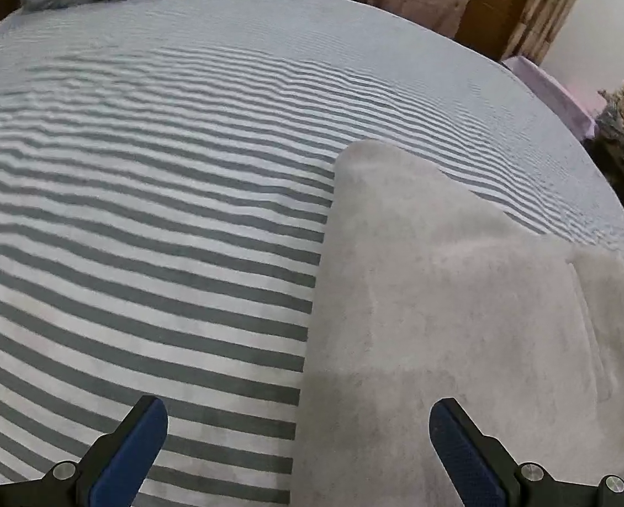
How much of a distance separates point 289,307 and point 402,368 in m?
0.079

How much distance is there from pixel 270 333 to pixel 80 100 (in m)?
0.334

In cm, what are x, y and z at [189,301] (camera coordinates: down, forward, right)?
(2.6, 18.2, -6.9)

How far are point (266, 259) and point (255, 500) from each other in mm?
141

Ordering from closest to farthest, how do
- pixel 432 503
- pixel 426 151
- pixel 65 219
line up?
pixel 432 503, pixel 65 219, pixel 426 151

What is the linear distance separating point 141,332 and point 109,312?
2.3 cm

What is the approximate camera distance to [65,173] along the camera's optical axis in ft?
0.704

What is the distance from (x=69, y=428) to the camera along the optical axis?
0.402 ft

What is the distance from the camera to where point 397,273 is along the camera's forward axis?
0.583 ft

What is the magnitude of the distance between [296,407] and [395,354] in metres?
0.059

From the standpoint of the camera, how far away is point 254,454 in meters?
0.144

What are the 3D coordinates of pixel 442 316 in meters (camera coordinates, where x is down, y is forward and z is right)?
(0.032, 0.168, 0.069)

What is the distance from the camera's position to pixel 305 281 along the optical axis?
21.3 centimetres

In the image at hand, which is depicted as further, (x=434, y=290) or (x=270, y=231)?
(x=270, y=231)

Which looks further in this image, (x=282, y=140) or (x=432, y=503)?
(x=282, y=140)

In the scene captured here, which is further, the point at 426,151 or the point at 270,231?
the point at 426,151

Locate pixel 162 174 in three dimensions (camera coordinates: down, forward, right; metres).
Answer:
(-0.063, 0.236, -0.111)

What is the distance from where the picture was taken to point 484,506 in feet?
0.204

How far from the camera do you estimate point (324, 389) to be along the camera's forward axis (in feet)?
0.469

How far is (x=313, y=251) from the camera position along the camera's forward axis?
0.229 m

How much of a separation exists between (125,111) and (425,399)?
0.346m

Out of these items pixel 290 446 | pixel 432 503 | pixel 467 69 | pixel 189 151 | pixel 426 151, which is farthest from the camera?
pixel 467 69

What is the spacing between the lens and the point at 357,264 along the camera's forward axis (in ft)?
0.586
